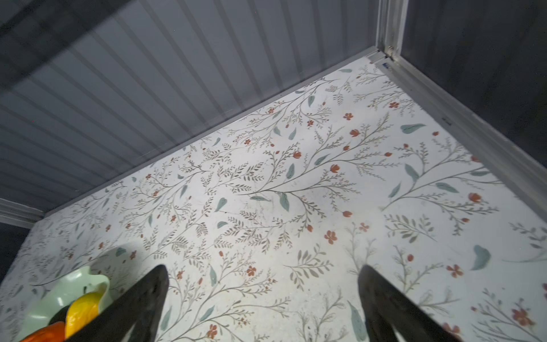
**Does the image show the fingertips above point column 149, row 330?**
Yes.

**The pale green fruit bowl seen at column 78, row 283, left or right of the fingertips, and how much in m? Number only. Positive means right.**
-0.332

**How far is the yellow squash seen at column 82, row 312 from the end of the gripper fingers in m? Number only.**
0.361

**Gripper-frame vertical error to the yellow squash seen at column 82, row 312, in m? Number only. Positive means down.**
0.222

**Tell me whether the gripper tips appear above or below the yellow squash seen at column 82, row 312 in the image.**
Above.

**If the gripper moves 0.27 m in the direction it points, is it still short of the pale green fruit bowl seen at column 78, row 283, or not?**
No.

